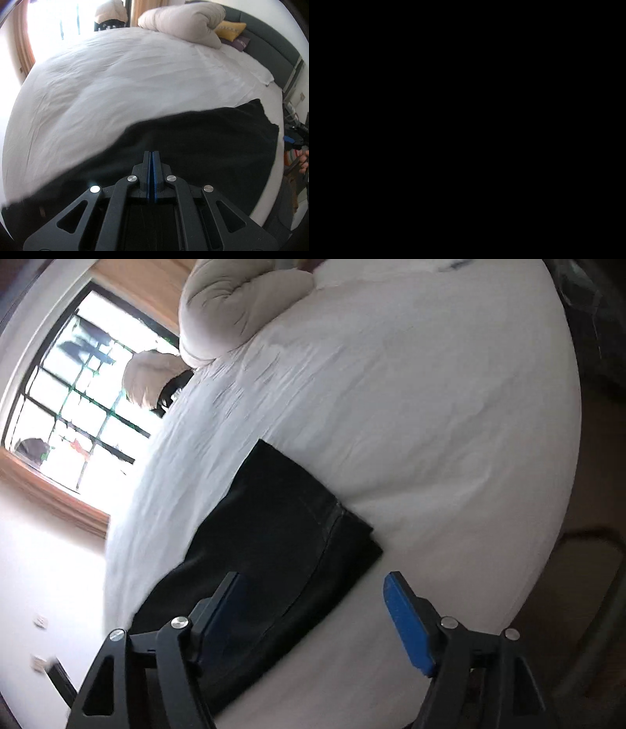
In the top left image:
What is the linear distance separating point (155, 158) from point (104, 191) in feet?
0.180

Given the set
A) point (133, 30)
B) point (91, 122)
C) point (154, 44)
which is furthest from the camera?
point (133, 30)

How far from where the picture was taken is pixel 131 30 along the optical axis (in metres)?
0.951

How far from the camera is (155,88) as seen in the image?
319 mm

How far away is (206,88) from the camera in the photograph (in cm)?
36.3

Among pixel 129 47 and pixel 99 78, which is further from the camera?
pixel 129 47

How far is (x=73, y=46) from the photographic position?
0.570m

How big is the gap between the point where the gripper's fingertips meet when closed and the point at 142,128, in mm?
94

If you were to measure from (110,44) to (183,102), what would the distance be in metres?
0.602

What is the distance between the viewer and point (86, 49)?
19.83 inches

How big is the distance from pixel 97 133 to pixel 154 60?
0.377 m

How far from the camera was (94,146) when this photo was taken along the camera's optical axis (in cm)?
19.6

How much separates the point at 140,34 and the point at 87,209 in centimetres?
115.4

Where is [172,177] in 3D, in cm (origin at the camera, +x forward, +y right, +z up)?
(7.9, 1.4, -3.7)

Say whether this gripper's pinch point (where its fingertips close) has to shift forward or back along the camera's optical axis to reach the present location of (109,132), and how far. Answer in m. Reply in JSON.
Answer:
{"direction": "forward", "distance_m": 0.088}

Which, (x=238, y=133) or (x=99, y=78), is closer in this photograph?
(x=238, y=133)

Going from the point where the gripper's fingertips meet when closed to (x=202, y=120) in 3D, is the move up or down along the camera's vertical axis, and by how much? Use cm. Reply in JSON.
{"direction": "up", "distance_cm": 4.6}

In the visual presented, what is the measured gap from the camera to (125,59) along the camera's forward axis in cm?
42.4

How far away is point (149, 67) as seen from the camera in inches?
15.43

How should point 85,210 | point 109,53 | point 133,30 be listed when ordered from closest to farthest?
point 85,210, point 109,53, point 133,30

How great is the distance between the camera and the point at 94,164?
6.43 inches

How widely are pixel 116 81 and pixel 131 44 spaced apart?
0.417m

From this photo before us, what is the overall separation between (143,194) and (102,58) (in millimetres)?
528

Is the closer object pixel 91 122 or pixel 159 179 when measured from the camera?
pixel 159 179

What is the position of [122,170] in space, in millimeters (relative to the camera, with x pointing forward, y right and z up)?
(156, -42, -62)

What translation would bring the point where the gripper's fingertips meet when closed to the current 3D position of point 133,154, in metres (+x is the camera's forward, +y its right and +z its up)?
(0.049, -0.029, -0.009)

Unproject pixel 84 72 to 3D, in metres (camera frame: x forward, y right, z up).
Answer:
(0.342, -0.238, 0.188)
